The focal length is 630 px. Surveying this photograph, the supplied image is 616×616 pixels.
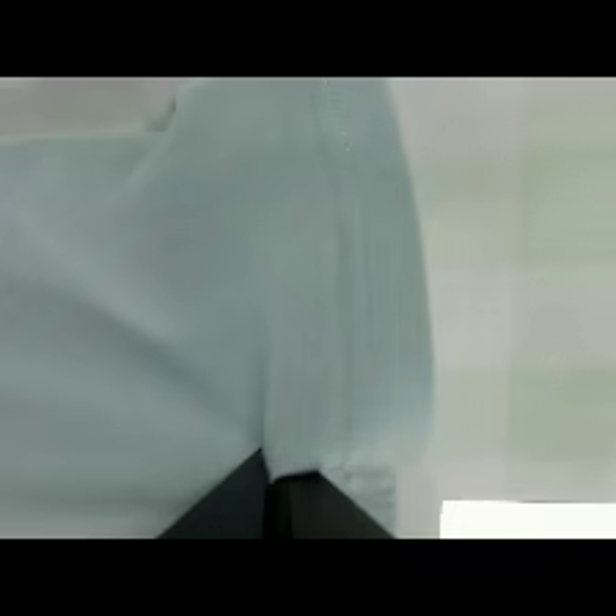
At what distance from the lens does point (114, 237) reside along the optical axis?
0.238 m

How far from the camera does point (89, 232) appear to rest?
238 millimetres

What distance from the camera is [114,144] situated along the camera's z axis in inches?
9.16

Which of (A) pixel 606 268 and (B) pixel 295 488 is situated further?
(A) pixel 606 268

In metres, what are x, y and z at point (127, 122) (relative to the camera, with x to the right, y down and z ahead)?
(-0.051, -0.080, 0.230)

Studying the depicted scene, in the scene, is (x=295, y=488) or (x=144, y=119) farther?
(x=144, y=119)

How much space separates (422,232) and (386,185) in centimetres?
2.3

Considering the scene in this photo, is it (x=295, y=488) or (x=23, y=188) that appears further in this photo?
(x=23, y=188)

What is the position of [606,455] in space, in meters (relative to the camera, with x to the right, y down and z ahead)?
(0.144, 0.048, 0.268)

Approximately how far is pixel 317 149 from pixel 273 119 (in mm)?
19

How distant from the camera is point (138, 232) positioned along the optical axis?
23.7cm

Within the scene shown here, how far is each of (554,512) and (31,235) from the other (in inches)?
9.84

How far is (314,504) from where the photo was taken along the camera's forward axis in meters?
0.148

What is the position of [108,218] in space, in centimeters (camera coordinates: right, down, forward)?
(-6.0, -4.7, 23.7)

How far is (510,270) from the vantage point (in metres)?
0.241

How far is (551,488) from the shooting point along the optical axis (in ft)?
0.908

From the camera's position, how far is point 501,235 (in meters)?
0.236

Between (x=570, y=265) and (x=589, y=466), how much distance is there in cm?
9.2

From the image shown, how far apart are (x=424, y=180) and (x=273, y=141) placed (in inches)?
2.24

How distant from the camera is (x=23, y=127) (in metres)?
0.233

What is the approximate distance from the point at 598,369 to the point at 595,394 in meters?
0.011
